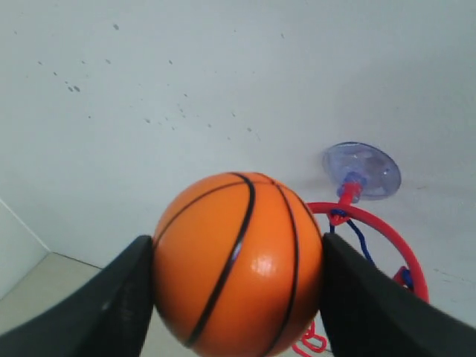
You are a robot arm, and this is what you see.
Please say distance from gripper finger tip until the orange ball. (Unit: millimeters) 26 millimeters
